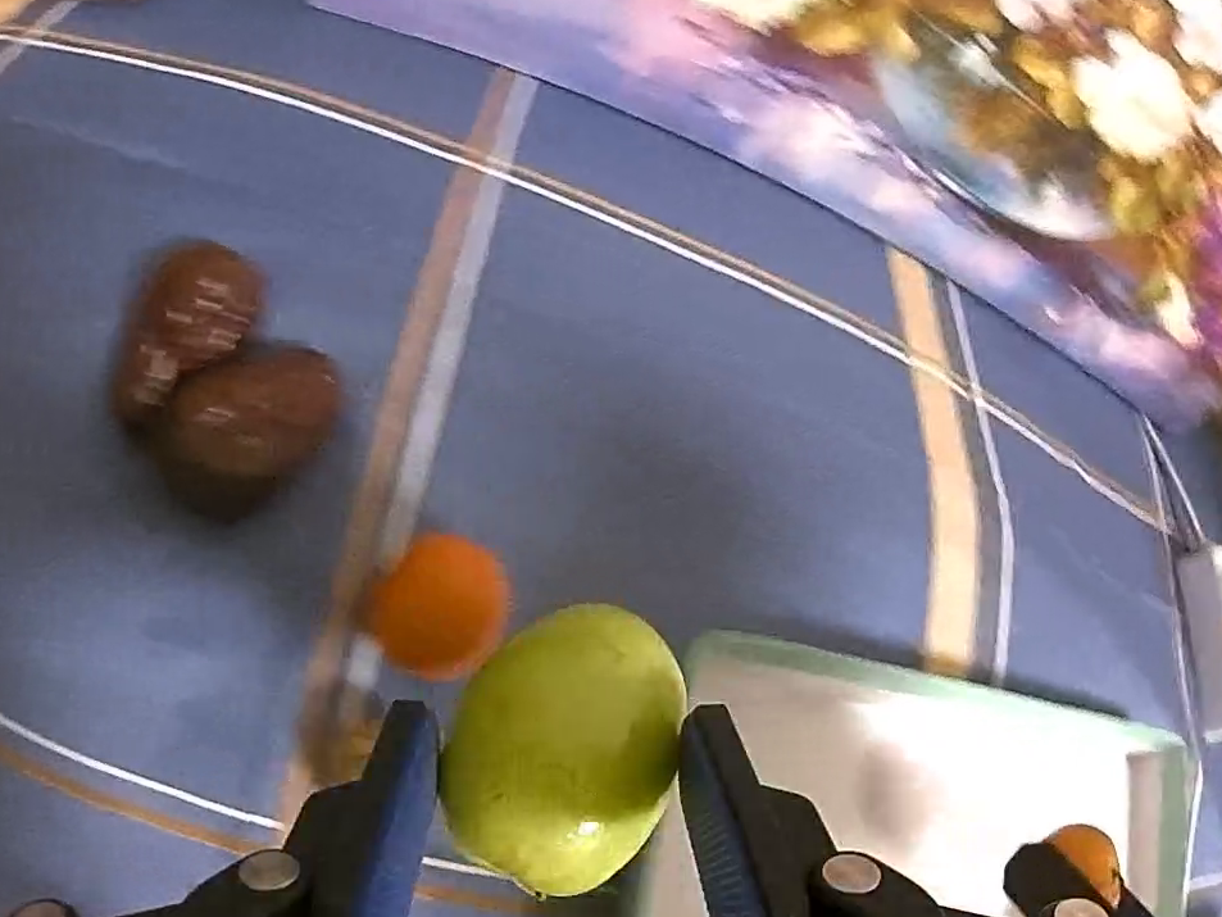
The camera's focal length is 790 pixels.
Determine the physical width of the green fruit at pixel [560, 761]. about 1.3 inches
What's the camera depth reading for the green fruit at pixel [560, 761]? about 4.2 inches
